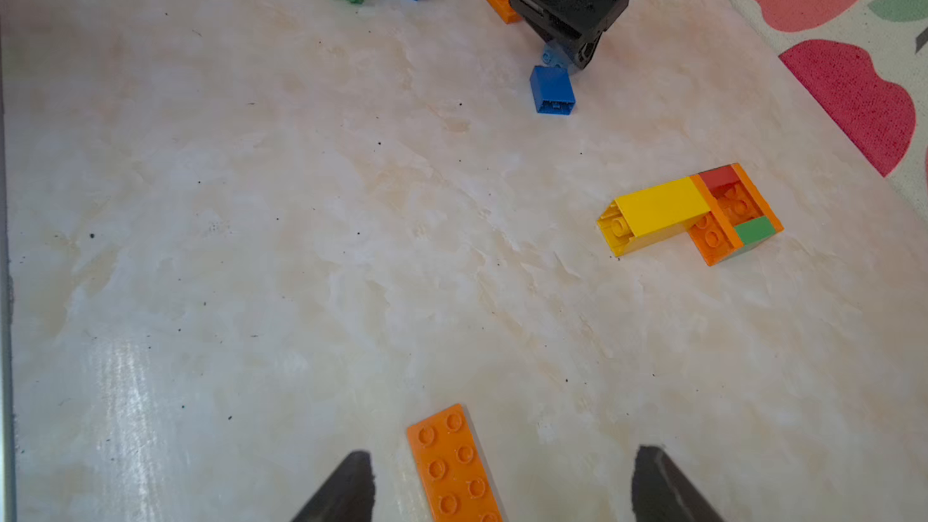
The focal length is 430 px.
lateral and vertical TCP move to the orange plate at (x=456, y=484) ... 24 millimeters left, 123 millimeters down
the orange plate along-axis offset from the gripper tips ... 83 millimeters
